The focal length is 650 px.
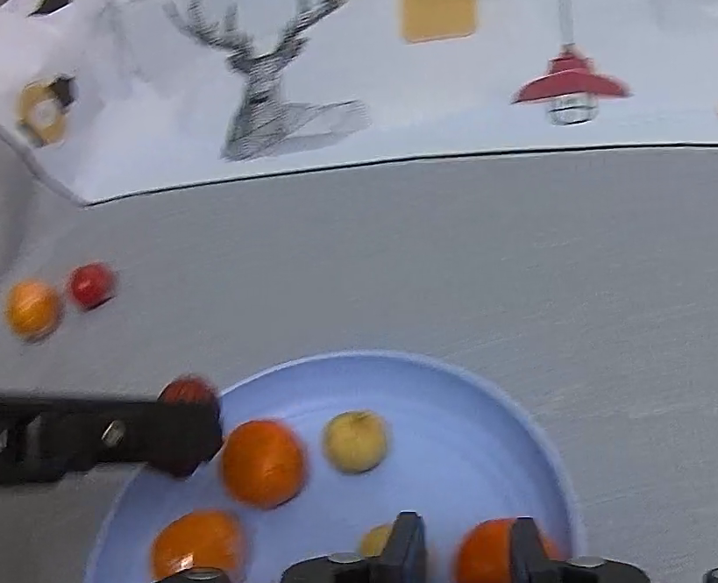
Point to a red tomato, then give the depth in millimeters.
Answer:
[90,284], 414 millimeters

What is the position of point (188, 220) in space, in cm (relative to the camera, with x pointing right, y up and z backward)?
(-12.6, 5.4, -47.0)

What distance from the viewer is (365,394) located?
286mm

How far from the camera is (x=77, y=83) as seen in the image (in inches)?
21.97

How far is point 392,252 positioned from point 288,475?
16.0cm

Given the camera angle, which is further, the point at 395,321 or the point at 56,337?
the point at 56,337

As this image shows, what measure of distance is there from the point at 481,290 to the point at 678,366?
10.9 cm

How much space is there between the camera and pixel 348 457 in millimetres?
260

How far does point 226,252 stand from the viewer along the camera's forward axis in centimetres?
42.5

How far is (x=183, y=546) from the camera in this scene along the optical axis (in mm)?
233

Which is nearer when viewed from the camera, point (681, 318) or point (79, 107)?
point (681, 318)

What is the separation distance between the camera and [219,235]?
0.44 m

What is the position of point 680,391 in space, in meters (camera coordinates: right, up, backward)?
(0.136, -0.041, -0.252)

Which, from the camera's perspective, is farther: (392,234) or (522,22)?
(522,22)

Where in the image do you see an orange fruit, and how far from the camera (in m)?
[33,308], 0.408 m

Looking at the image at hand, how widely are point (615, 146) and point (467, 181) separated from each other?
9.9 cm

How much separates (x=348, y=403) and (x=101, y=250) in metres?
0.28

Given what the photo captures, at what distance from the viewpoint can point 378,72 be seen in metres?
0.50

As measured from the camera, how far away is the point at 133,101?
0.60 meters
